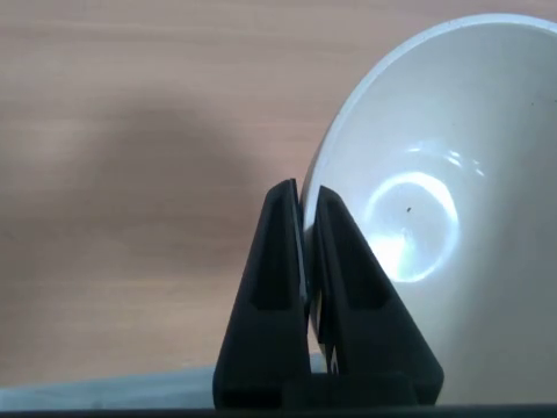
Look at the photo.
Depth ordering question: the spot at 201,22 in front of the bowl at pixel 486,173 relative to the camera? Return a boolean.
false
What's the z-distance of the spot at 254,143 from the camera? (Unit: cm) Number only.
36.6
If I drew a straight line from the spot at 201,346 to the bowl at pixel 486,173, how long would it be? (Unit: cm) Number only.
24.1
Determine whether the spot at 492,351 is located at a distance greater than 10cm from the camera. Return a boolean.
true
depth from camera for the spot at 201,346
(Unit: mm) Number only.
303
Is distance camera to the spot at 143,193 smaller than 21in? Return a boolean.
true
